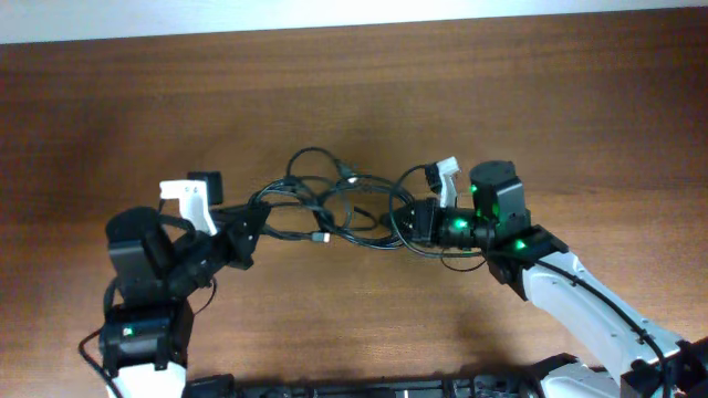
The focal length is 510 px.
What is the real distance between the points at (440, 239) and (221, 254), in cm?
30.5
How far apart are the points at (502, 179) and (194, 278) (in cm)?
39.6
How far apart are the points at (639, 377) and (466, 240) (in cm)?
30.5
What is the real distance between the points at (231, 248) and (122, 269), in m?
0.13
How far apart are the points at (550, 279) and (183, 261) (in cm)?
42.3
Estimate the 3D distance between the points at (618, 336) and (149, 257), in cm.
47.3
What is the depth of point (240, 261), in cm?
62.9
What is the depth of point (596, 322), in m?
0.50
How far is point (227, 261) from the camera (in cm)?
64.2
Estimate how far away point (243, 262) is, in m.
0.63
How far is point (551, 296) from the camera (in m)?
0.57
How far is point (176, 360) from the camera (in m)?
0.52
